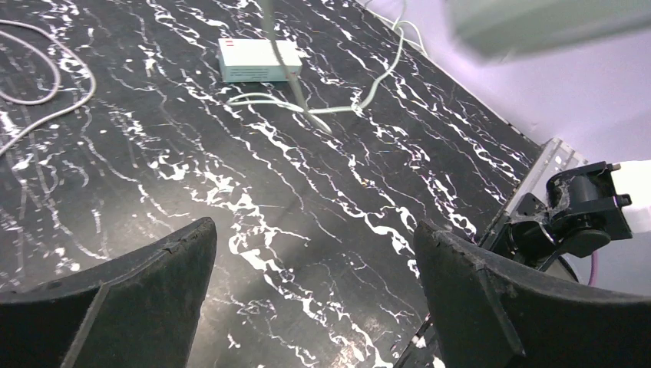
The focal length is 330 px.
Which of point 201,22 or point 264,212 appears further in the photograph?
point 201,22

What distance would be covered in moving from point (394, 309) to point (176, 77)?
16.33 inches

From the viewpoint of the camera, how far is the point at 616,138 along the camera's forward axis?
1.883ft

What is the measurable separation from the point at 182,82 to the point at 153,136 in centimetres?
10.1

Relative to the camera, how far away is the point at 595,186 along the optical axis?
0.364 m

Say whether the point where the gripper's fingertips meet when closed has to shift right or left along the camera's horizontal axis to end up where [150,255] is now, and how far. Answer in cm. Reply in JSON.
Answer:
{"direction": "left", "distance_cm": 4.8}

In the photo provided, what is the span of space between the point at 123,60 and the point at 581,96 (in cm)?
73.7

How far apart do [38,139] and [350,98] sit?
0.410 m

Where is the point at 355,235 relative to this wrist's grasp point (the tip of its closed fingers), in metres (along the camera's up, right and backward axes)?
(-0.042, 0.047, -0.261)

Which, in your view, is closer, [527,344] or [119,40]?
[527,344]

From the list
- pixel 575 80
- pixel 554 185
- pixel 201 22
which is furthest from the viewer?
pixel 575 80

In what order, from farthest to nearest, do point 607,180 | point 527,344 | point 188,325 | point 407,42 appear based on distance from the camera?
point 407,42 > point 607,180 > point 188,325 > point 527,344

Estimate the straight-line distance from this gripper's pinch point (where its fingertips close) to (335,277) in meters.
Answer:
0.242

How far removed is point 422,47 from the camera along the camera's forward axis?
699mm

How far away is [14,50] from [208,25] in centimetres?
25.1

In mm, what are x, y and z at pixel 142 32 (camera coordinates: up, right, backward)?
(228, -261, -484)

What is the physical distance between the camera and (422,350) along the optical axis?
361mm

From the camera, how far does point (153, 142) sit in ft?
1.305

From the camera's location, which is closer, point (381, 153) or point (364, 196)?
point (364, 196)

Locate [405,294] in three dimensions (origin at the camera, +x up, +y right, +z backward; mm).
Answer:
(-126, 101, -389)

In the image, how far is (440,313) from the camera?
0.117m

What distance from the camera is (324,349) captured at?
33.3cm

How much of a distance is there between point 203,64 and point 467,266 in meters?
0.489

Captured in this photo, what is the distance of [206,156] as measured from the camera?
40.9cm

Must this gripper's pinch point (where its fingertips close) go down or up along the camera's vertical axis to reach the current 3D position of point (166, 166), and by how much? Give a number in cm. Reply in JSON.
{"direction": "up", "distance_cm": 4.2}

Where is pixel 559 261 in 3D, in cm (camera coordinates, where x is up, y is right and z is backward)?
(-11.0, 35.4, -48.5)

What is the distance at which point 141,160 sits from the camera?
38.2 centimetres
